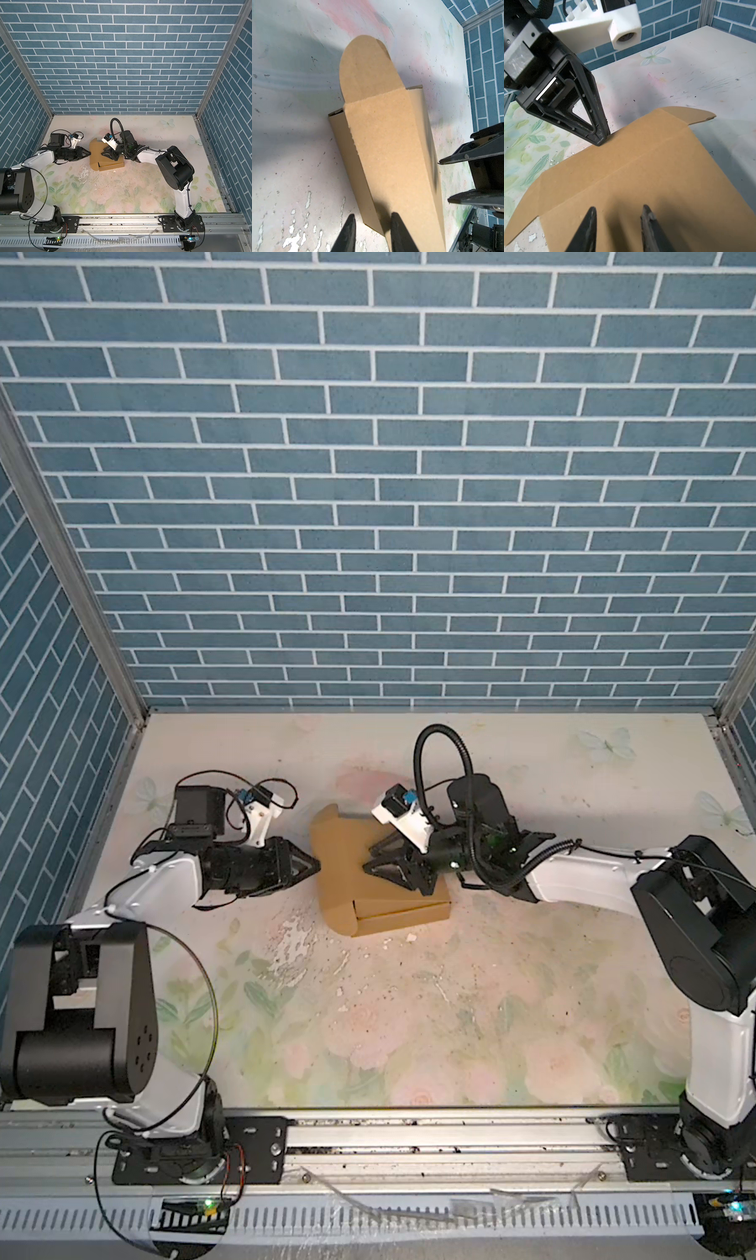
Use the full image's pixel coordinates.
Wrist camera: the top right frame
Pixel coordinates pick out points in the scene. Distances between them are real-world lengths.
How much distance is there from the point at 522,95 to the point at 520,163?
0.225 metres

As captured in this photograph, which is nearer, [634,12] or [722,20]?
[634,12]

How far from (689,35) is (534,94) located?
0.537m

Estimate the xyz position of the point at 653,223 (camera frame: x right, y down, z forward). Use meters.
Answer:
(0.012, 0.049, 0.076)

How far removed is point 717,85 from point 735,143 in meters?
0.141

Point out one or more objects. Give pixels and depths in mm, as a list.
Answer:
- lid panel (651, 170): 113 mm

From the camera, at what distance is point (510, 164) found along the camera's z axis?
0.907ft

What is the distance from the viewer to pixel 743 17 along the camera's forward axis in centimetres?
44.6

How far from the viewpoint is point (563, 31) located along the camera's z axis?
0.124 metres

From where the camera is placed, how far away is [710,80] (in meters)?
0.337

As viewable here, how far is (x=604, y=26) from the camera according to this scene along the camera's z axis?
0.448 feet

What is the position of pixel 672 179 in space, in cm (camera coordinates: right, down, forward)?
(3.1, 3.8, 11.0)

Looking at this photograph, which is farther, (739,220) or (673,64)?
(673,64)

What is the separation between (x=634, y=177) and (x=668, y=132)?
0.047 meters

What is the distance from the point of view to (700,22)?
0.551m

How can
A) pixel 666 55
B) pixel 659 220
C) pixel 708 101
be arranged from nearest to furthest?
pixel 659 220, pixel 708 101, pixel 666 55

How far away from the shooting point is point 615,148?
0.455ft

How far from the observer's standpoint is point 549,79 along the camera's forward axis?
4.79 inches
